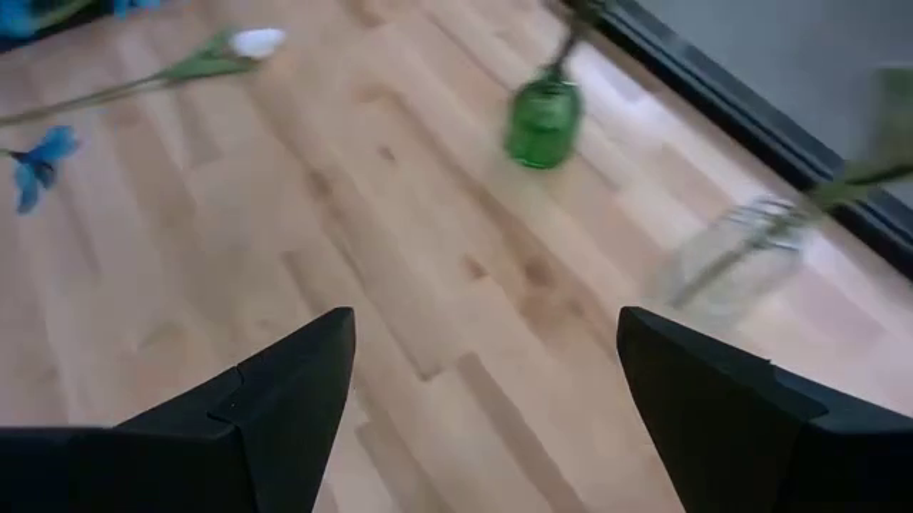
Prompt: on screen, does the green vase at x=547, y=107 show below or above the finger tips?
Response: above

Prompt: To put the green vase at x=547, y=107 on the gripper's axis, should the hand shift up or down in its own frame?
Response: up

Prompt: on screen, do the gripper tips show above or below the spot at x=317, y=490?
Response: above

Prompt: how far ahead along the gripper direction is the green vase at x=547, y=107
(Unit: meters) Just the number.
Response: 0.300

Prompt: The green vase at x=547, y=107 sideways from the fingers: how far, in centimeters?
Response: right by 6.5

